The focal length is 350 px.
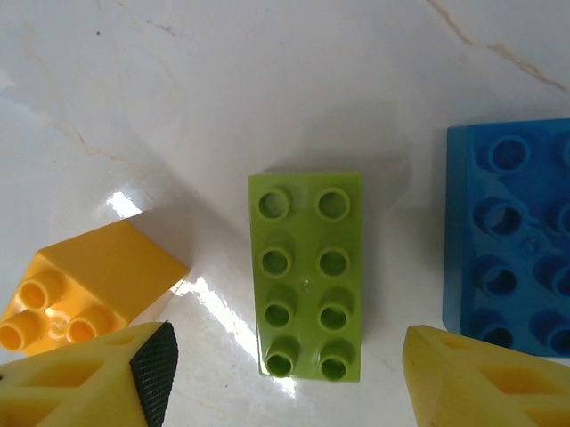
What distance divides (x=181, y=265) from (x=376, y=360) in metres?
0.077

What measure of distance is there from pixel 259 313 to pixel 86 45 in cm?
10.5

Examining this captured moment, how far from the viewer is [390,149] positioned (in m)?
0.107

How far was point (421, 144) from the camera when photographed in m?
0.105

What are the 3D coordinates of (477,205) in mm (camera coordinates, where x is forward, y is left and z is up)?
(89, -50, 2)

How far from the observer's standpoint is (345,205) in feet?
0.309

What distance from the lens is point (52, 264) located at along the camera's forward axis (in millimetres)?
93

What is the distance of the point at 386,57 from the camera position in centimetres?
10.2

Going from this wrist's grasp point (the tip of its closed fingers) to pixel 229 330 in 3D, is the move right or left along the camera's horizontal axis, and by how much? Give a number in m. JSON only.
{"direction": "left", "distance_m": 0.021}

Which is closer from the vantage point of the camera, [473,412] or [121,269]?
[473,412]

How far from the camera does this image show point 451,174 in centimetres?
10.1

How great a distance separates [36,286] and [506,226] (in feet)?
0.403

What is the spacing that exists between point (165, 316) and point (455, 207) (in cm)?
10.8

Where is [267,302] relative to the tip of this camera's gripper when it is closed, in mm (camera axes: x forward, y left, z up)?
(9, 6, 8)

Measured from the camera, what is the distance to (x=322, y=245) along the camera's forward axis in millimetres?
98

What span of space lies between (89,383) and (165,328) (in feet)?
0.088

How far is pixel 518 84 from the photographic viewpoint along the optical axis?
9.8cm

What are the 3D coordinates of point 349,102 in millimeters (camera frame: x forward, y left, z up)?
(106, -20, 34)

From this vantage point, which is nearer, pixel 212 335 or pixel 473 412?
pixel 473 412

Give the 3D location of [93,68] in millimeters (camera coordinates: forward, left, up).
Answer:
(118, 64, 49)

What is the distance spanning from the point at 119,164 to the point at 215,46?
5.3 centimetres

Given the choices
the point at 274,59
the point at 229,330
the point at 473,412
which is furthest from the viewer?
the point at 229,330

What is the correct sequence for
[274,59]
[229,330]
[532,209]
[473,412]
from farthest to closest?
[229,330] → [274,59] → [532,209] → [473,412]

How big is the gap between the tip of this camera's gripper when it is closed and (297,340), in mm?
14

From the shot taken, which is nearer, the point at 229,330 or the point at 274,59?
the point at 274,59

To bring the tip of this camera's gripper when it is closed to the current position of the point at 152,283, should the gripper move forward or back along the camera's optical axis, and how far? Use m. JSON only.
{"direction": "forward", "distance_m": 0.018}

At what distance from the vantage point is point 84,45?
0.383 ft
